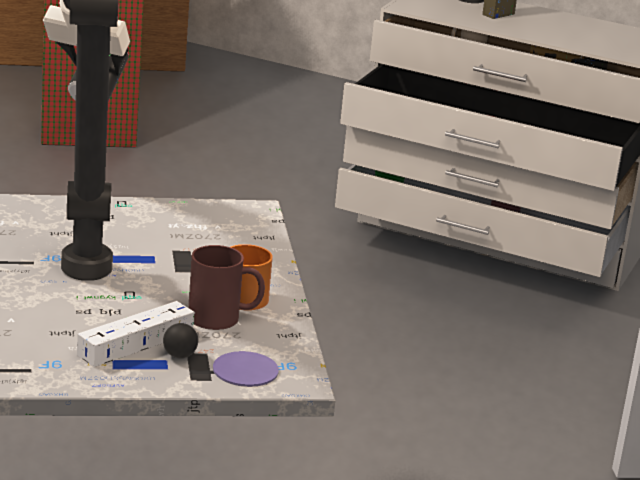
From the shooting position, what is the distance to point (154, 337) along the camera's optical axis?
252.2 cm

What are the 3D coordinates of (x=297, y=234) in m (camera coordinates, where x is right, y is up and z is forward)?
(-0.059, 0.014, 4.374)

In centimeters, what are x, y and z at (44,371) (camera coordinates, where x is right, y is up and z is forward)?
(-39.9, -19.0, 243.5)

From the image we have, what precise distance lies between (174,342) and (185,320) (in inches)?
3.41

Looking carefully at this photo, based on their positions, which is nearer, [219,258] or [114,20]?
[114,20]

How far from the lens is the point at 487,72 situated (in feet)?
13.29

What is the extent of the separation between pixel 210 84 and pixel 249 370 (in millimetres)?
2920

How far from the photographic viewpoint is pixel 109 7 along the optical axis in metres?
2.40

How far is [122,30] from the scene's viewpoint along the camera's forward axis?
2830mm

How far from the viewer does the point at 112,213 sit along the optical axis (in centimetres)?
293.9

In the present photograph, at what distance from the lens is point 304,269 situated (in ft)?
13.76

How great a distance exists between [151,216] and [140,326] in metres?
0.47

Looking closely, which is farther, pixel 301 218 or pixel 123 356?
pixel 301 218

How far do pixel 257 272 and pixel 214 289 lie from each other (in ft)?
0.24

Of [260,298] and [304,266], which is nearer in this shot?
[260,298]

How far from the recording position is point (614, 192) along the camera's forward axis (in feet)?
12.95

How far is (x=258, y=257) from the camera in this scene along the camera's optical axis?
8.854 ft
